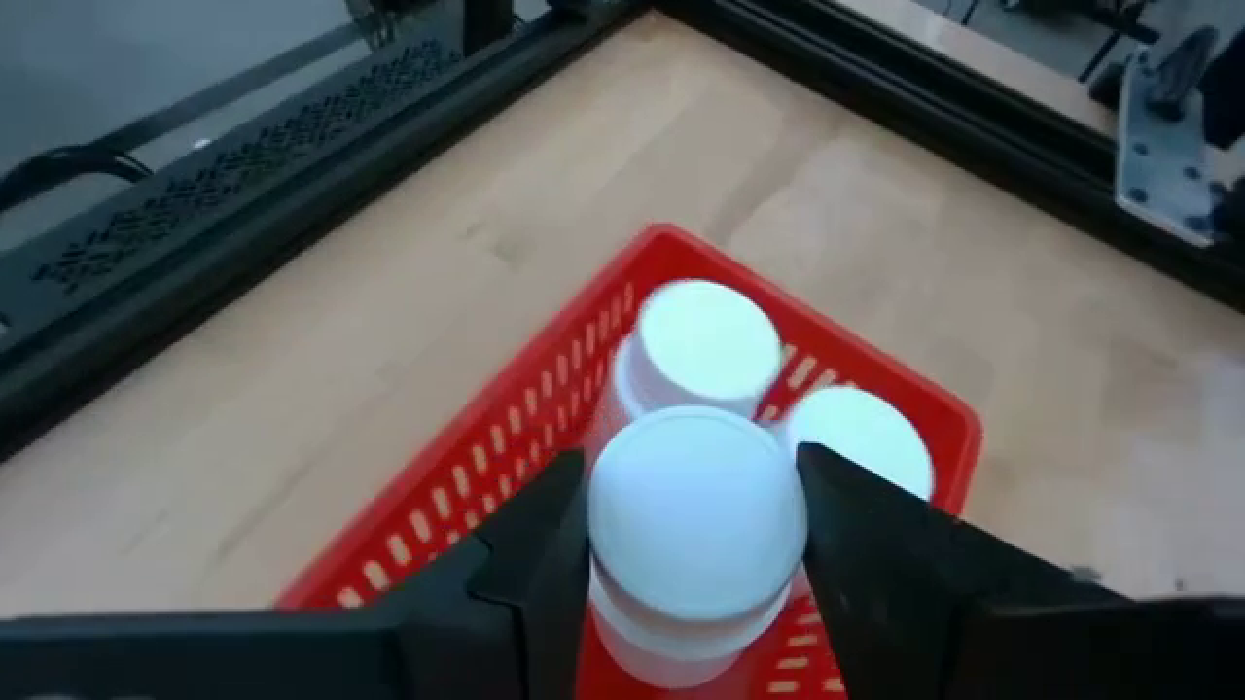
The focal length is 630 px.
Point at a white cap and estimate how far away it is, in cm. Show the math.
Location: (697, 525)
Edge pixels: (697, 407), (697, 621)
Apparent size = 621 - 407 = 214 px
Actual size: about 3.2 cm
Distance from the camera = focal length * actual size / apparent size = 630 * 3.2 / 214 = 9.4 cm
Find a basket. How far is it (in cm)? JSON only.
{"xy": [526, 419], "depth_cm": 16.7}
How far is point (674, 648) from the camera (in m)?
0.102
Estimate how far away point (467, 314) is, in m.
0.229
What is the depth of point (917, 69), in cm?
37.1
